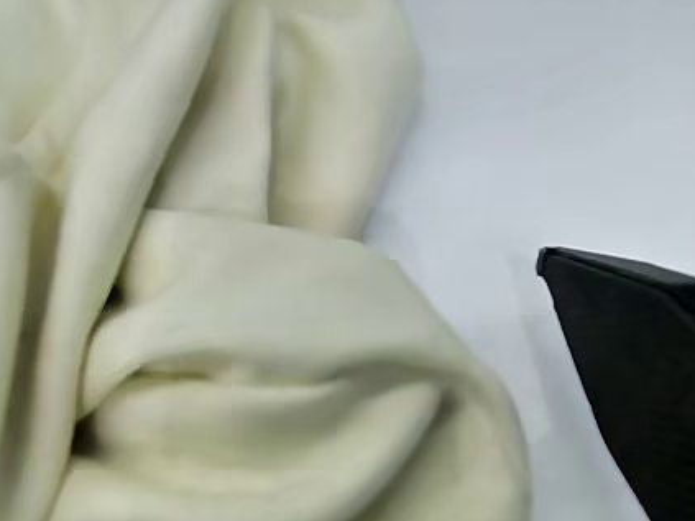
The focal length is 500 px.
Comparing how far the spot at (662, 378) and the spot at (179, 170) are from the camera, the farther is the spot at (179, 170).
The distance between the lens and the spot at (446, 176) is 12 cm.
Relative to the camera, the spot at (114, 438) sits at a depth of 7 cm.
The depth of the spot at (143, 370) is 7 cm.
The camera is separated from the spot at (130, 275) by 7 cm.
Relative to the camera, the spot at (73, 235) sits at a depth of 7 cm.
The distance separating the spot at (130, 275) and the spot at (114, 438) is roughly 2 cm.
